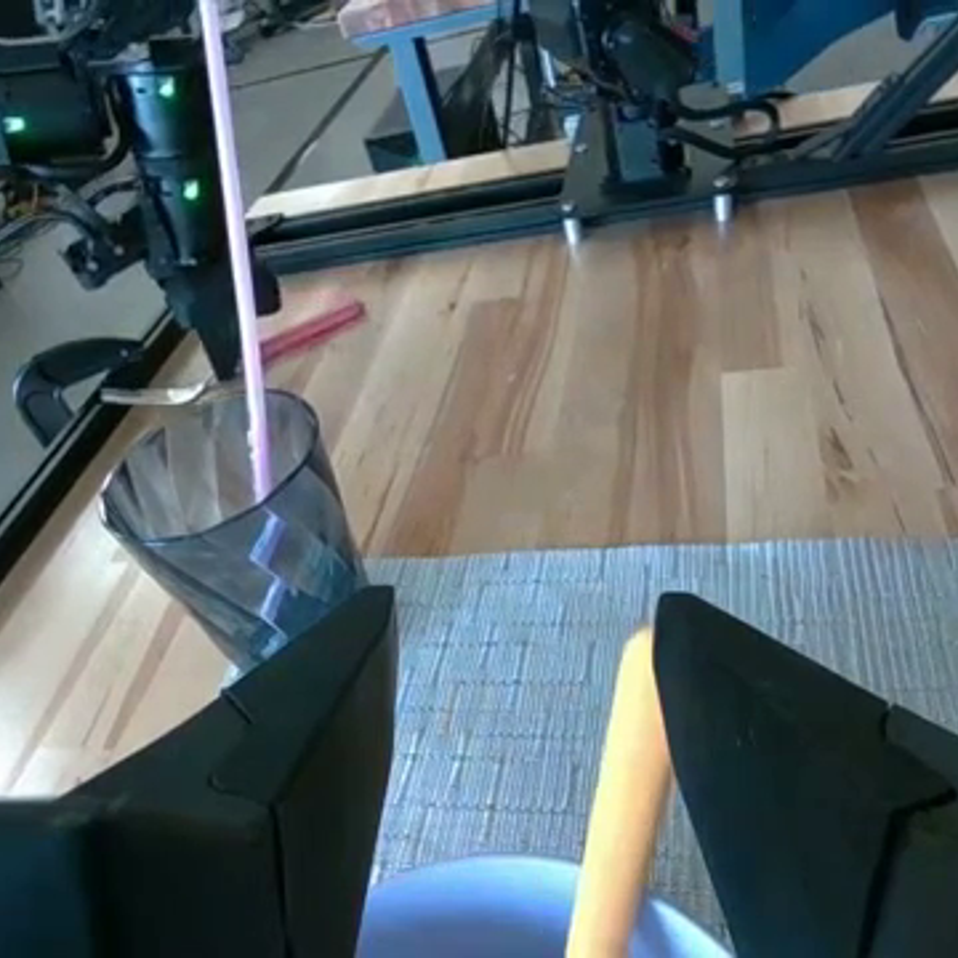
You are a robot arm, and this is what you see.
how much further does the gripper need to advance to be level with the cup located at column 254, row 560
Report lengths in centimetres. Roughly is fine. About 20 centimeters
The pink stick located at column 240, row 240: how far in front of the fingers, along the direction the hand points (centimetres)? Roughly is fine. About 28 centimeters
Relative to the claw's center line in the wrist camera, how far up or down is the pink stick located at column 240, row 240 (centimetres)? Roughly is fine. Up 3 centimeters
Left or right: which way must the jaws travel to line up with the cup located at column 254, row 560? Left
Left or right: which way must the jaws travel to line up with the pink stick located at column 240, row 240? Left
